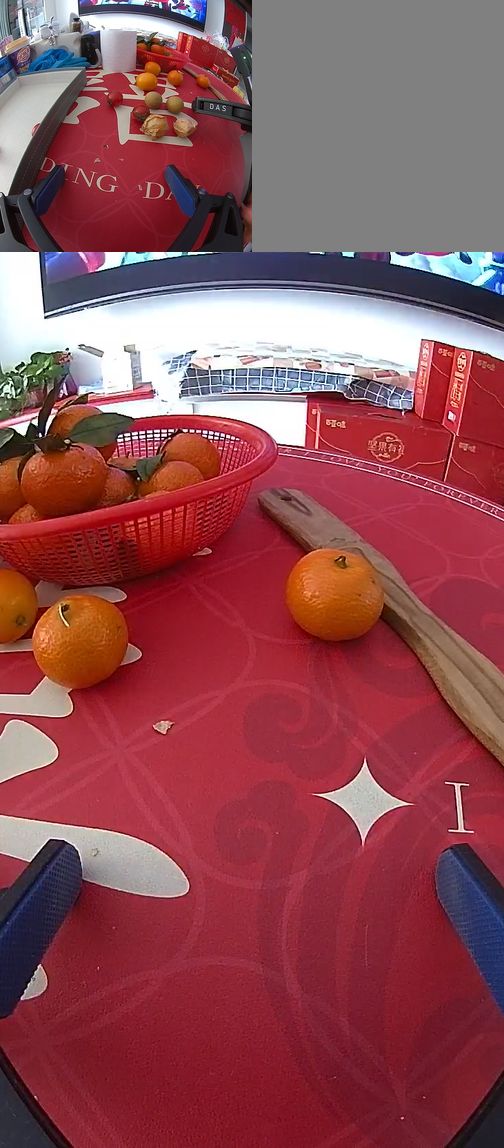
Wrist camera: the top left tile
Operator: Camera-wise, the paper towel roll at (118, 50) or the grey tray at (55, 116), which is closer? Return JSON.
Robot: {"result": "grey tray"}
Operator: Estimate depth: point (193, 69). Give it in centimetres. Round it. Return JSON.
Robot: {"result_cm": 34}
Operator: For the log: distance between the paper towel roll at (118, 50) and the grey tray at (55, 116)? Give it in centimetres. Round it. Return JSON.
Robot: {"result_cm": 18}
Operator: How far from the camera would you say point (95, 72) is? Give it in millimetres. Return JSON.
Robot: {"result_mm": 247}
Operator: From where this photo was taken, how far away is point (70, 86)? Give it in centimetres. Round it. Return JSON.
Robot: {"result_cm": 15}
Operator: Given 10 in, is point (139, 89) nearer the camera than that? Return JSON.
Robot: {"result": true}
